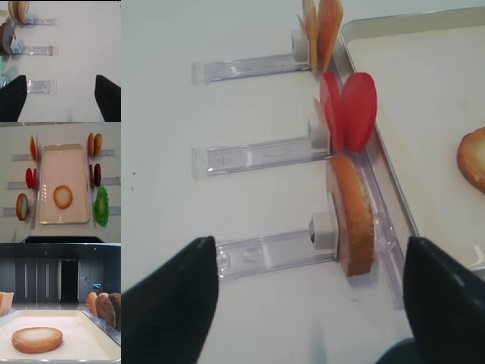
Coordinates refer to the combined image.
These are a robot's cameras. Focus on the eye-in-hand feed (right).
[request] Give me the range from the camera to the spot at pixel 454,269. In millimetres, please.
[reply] 95 mm
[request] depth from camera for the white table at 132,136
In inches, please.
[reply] 16.6 in
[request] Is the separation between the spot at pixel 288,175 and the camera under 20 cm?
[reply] no
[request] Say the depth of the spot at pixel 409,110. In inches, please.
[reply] 17.1 in
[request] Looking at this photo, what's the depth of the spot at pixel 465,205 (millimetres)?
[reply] 364 mm
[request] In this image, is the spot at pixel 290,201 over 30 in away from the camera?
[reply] no
